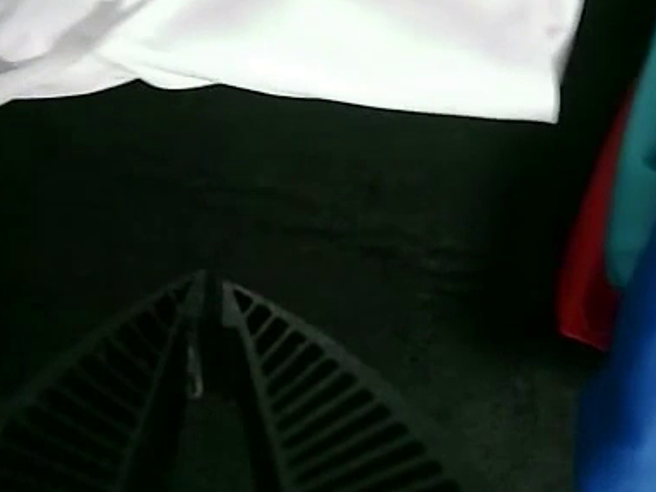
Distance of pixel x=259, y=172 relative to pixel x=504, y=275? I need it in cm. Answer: 9 cm
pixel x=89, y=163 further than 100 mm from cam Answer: Yes
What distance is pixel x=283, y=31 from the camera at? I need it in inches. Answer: 9 in
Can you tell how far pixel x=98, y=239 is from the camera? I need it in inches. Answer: 10 in
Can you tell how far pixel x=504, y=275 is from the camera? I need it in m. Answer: 0.27 m
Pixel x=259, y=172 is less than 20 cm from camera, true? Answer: No
